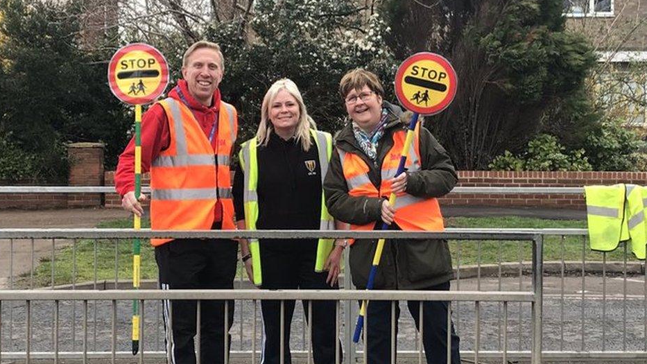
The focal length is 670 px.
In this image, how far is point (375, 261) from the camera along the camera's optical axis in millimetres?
3651

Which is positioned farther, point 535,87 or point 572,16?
point 572,16

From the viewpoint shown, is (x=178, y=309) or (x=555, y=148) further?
(x=555, y=148)

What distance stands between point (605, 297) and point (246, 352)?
10.1 ft

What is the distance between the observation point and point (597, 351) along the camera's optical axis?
500 centimetres

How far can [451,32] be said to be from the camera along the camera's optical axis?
15.3 metres

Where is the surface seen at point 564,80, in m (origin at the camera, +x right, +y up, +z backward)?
(5.14, 2.18, -14.27)

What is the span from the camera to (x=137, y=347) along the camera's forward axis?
4445mm

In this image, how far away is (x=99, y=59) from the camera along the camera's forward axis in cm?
1678

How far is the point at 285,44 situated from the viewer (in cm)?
1389

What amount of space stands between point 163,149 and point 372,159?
1.21 metres

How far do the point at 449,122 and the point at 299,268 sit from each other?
11493 millimetres

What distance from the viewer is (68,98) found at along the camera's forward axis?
1651 cm

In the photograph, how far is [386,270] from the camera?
372cm

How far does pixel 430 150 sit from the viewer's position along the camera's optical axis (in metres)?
3.85

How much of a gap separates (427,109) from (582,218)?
10.2m

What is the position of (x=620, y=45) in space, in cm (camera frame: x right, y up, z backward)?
(925, 426, -2084)

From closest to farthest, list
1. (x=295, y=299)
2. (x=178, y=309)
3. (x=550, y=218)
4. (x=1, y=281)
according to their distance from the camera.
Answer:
(x=295, y=299) → (x=178, y=309) → (x=1, y=281) → (x=550, y=218)

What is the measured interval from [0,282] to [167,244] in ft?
16.0

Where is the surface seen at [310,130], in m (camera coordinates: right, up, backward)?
(-0.08, 0.32, -4.07)

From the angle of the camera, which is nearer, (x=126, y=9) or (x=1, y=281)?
(x=1, y=281)

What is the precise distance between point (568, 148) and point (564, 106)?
3.65ft

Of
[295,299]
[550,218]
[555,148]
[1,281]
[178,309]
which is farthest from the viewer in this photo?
[555,148]
